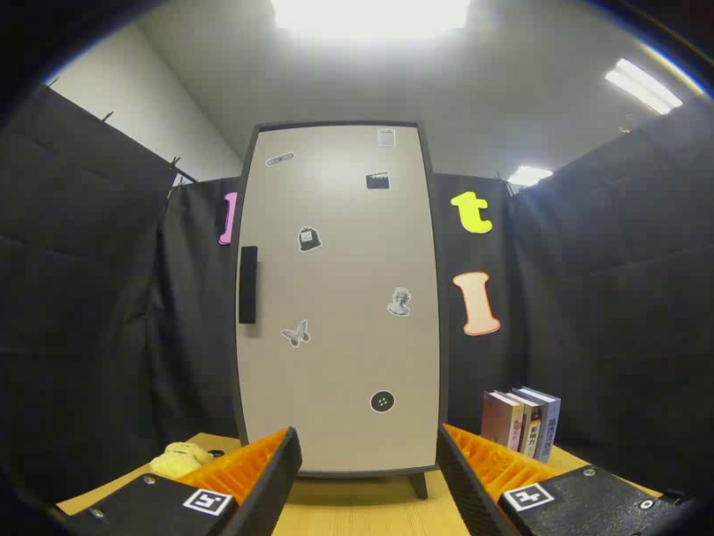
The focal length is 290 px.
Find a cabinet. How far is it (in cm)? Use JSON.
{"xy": [339, 297], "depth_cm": 47.3}
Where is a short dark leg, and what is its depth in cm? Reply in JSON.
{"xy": [420, 485], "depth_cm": 54.6}
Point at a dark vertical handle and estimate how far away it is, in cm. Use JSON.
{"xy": [247, 284], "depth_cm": 44.8}
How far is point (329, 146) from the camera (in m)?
0.502
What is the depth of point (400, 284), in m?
0.480
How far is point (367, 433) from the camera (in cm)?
44.7
